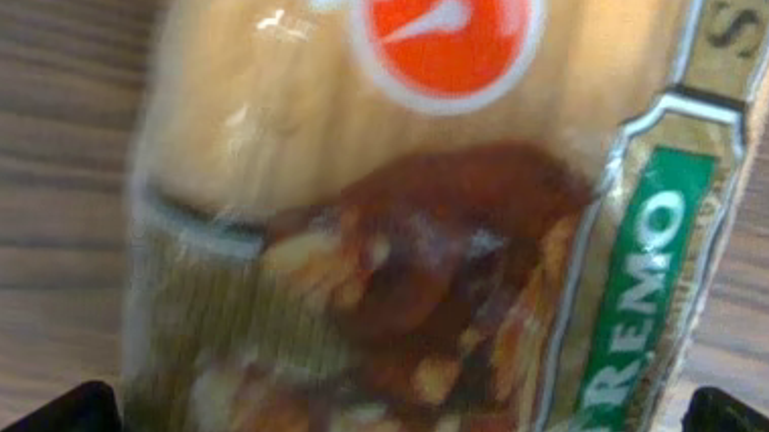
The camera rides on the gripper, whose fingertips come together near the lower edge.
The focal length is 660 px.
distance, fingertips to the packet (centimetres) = 5.7
